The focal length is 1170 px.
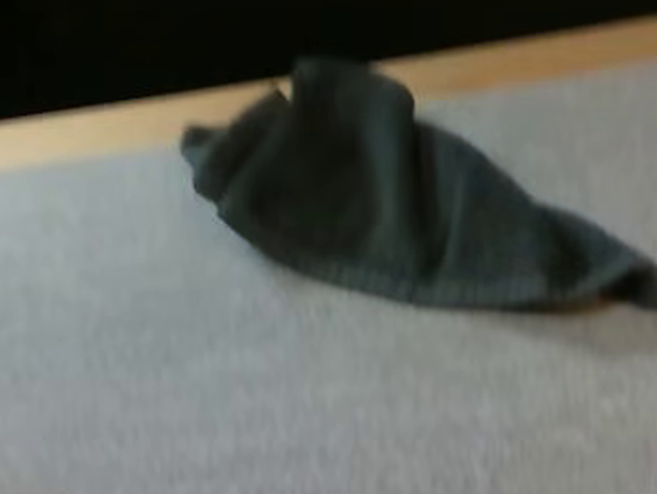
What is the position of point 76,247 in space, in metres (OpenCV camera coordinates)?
(-0.156, 0.001, 0.734)

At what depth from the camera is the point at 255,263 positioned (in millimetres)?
682

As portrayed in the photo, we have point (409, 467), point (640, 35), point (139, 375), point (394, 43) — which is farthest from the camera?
point (394, 43)

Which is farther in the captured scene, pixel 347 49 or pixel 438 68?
pixel 347 49

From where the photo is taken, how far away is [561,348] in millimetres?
575

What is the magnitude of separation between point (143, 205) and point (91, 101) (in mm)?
640

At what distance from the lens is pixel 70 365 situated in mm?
656

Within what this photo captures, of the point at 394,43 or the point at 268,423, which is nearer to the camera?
the point at 268,423

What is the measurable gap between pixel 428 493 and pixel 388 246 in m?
0.158

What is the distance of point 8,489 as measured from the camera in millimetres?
597

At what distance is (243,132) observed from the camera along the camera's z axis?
678mm

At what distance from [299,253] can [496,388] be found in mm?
153

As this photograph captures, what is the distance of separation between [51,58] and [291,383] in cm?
83.0

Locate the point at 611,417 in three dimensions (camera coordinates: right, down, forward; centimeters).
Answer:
(13.1, 7.9, 53.6)

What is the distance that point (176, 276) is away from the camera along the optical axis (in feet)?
2.265

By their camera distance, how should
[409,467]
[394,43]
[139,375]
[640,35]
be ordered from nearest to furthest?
1. [409,467]
2. [139,375]
3. [640,35]
4. [394,43]

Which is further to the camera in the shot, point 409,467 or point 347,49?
point 347,49

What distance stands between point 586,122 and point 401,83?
11.3 cm

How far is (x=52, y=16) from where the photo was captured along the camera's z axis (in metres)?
1.292

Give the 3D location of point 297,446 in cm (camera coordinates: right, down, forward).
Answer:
(-1.5, 9.8, 57.0)

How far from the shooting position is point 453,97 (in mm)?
738

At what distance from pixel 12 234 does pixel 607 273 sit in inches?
15.32

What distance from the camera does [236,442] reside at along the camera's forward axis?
582 millimetres
